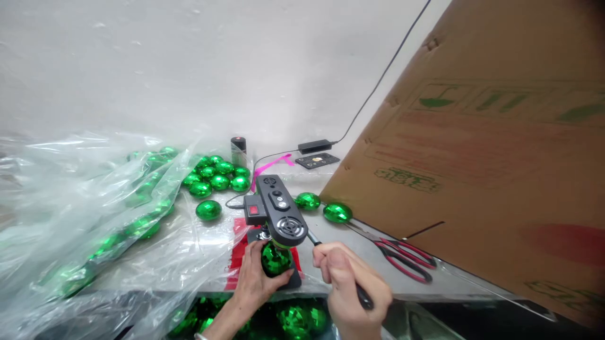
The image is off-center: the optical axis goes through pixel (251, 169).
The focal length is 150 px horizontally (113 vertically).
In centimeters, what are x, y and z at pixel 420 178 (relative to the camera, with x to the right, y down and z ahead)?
(35.0, 2.5, 30.6)

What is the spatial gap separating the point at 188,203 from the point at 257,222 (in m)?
0.364

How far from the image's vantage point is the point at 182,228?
427 millimetres

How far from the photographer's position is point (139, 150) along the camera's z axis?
1.858 feet

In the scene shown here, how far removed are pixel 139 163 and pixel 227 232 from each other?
376 mm

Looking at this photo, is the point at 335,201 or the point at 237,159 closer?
the point at 335,201

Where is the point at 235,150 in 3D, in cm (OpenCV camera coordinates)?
(-6.3, -9.7, 56.9)

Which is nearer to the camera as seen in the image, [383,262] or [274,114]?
[383,262]

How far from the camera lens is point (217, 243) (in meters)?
0.387

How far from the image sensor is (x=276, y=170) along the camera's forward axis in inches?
19.56

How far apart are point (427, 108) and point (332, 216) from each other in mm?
372

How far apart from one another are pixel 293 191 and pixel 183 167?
15.89 inches

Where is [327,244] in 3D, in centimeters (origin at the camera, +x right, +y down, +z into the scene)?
(8.8, 11.6, 17.2)

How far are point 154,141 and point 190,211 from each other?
442mm

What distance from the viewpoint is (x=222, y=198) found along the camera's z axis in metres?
0.531

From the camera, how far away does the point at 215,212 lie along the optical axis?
432mm

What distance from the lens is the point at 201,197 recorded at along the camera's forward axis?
511 mm

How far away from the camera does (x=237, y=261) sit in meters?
0.352

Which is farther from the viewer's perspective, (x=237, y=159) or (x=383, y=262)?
(x=237, y=159)

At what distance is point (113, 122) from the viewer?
61.0cm

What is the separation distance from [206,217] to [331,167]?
1.531 ft
